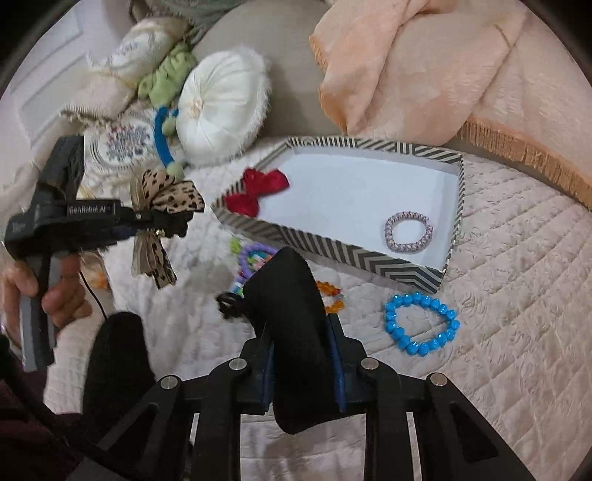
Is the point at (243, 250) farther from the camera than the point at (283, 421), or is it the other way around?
The point at (243, 250)
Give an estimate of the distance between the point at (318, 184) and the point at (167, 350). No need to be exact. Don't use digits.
Thirty-one centimetres
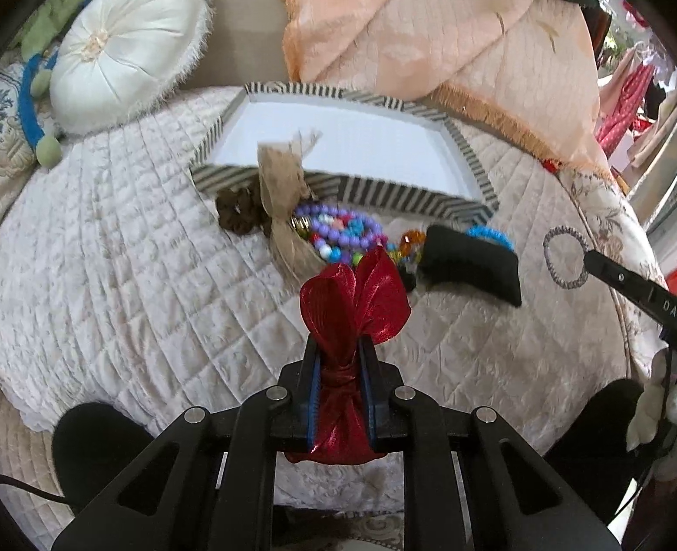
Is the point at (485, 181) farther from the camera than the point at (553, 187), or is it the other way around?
The point at (553, 187)
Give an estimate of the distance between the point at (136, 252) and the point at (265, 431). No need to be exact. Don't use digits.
Twenty-two centimetres
